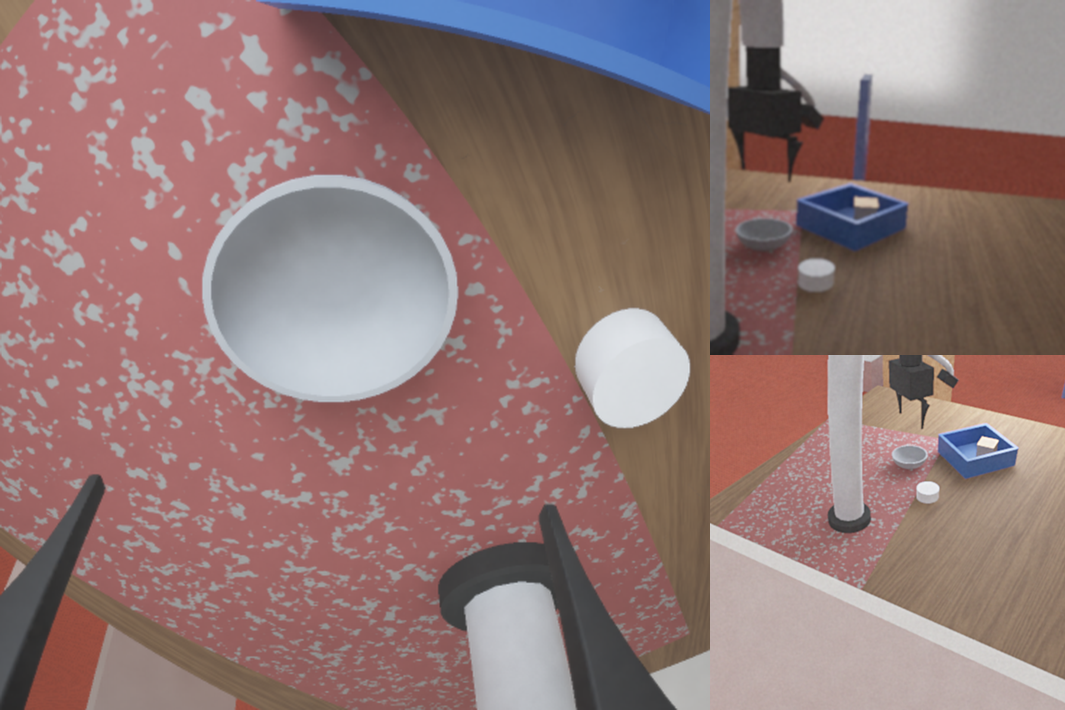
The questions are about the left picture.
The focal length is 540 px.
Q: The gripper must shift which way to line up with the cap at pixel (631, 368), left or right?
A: Right
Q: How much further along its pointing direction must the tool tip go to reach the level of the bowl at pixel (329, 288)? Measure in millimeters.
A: About 111 mm
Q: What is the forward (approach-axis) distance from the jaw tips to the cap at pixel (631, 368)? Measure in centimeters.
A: About 9.6 cm
